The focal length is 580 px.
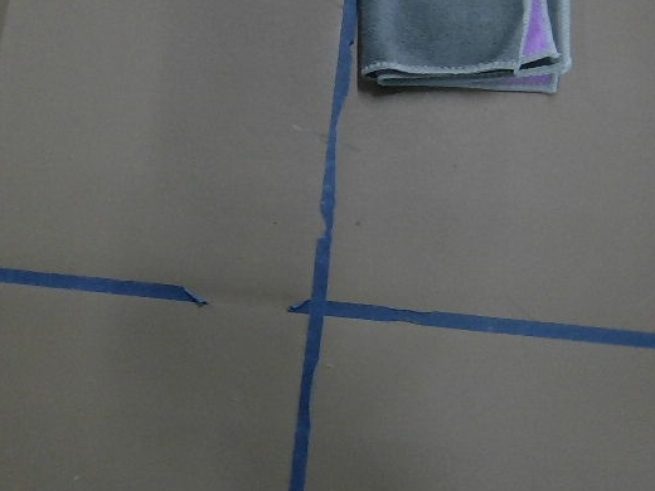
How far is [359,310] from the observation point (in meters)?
0.38

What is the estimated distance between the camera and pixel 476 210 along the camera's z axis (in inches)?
15.07

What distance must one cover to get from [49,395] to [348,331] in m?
0.20

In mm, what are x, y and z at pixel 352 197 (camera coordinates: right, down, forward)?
(16, -32, 386)

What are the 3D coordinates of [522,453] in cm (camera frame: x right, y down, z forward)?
(12.3, 13.2, 37.3)

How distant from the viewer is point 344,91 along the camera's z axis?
0.39 m

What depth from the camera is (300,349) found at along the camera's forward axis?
1.251ft

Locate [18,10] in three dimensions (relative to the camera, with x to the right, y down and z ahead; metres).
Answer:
(-0.217, -0.165, 0.402)

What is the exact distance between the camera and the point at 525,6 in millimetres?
371

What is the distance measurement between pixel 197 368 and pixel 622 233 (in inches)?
11.43

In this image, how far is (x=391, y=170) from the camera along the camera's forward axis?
1.267 ft

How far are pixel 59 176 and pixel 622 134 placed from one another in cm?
37.7

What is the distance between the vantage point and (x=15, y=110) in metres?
0.40

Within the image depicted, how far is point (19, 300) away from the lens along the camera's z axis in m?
0.39

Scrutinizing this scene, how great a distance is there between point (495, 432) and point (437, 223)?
0.14m

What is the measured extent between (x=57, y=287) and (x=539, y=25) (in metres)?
0.36

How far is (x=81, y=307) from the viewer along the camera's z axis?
388 mm

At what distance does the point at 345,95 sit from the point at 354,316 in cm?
14.8
